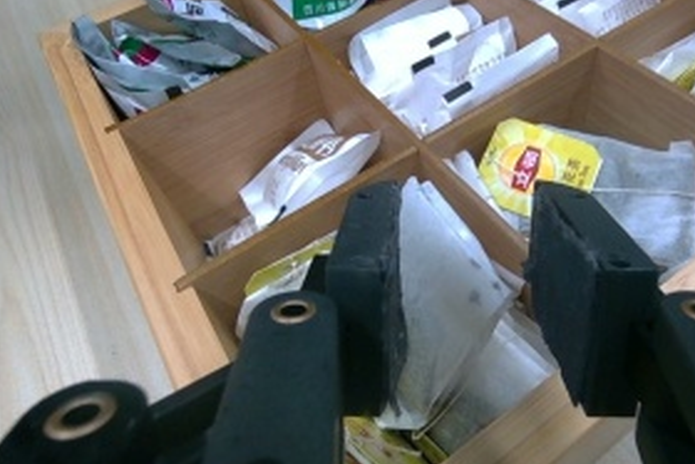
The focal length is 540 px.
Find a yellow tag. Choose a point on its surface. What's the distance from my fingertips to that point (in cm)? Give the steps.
Where the fingertips would meet: at (461, 219), depth ≈ 11.2 cm
Yellow tag: at (534, 155), depth ≈ 15.7 cm
Forward = object depth − fingertip depth = 15.7 − 11.2 = 4.5 cm
Right of the fingertips ≈ 2.5 cm
Down from the fingertips ≈ -1.6 cm
Total distance = √(forward² + right² + down²) = √(4.5² + 2.5² + (-1.6)²) = 5.4 cm
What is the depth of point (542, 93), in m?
0.17
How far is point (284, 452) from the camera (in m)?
0.05
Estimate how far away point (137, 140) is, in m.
0.17
